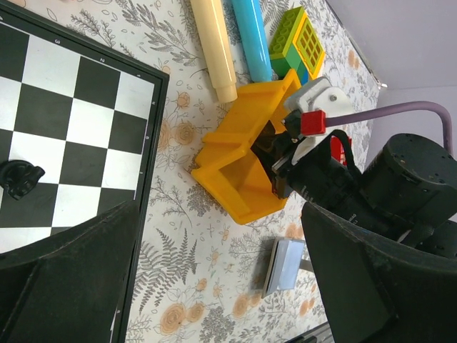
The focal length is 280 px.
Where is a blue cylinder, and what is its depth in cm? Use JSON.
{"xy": [248, 12], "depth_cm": 35.0}
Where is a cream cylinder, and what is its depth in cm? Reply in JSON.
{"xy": [208, 13], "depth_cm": 30.7}
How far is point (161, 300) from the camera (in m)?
0.34
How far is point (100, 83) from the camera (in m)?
0.24
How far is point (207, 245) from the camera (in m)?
0.39
